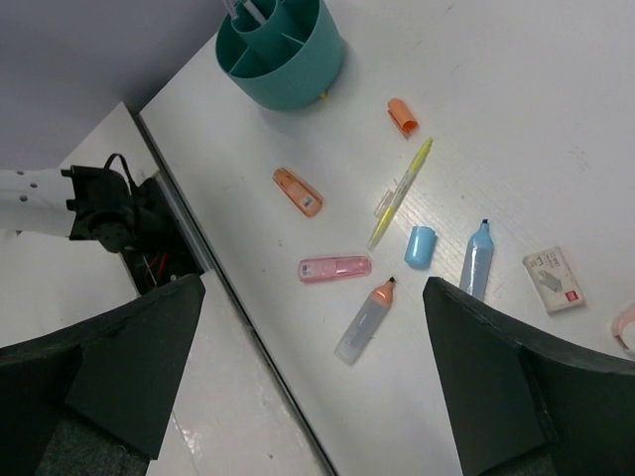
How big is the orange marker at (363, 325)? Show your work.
True span ≈ 10.2 cm
Endpoints: (342, 359), (394, 279)
Span in pixels = √((394 - 342)² + (359 - 279)²) = 95 px
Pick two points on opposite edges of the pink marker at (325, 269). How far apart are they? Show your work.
True span ≈ 8.6 cm
Endpoints: (298, 272), (371, 265)
Span in pixels = √((371 - 298)² + (272 - 265)²) = 73 px
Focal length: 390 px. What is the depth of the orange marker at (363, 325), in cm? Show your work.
Depth = focal length × true span / span in pixels = 390 × 10.2 / 95 = 41.9 cm
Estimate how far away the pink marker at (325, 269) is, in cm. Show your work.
Depth = focal length × true span / span in pixels = 390 × 8.6 / 73 = 45.9 cm
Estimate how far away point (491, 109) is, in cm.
42.5
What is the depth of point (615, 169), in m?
0.362
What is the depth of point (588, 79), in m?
0.392
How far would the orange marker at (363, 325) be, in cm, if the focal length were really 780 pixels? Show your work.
Depth = focal length × true span / span in pixels = 780 × 10.2 / 95 = 83.7 cm
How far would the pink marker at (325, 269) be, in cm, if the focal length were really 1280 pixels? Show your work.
Depth = focal length × true span / span in pixels = 1280 × 8.6 / 73 = 150.8 cm
